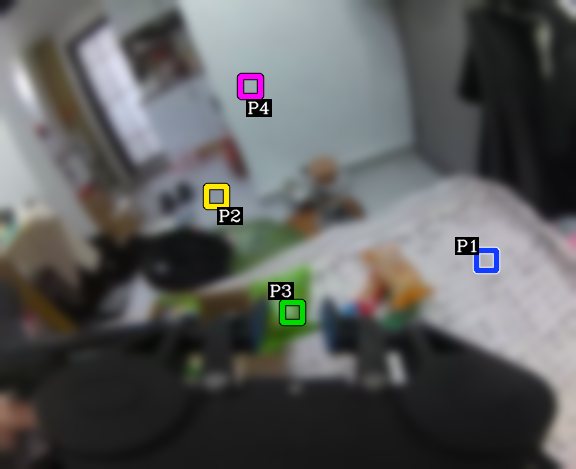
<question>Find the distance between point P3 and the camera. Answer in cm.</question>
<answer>about 13.5 centimetres</answer>
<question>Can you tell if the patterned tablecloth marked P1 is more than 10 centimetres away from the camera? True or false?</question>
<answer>true</answer>
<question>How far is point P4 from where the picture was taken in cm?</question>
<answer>about 105.8 centimetres</answer>
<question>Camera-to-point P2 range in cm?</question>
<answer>about 167.6 centimetres</answer>
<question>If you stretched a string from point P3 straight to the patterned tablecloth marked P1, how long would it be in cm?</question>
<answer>about 30.5 centimetres</answer>
